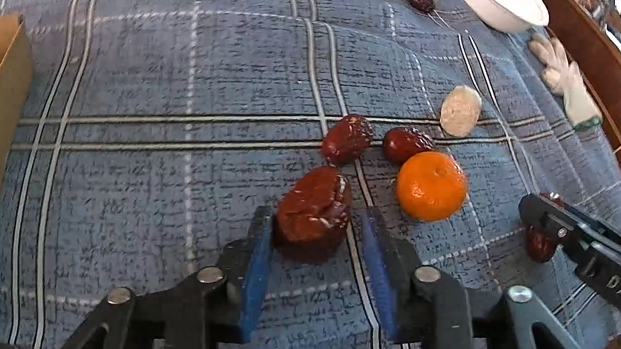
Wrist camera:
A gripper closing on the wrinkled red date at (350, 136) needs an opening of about 2.0 cm.
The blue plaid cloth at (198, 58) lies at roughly 16.8 cm from the camera.
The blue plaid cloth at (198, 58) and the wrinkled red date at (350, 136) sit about 9.8 cm from each other.
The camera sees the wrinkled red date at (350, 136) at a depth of 15.4 cm.
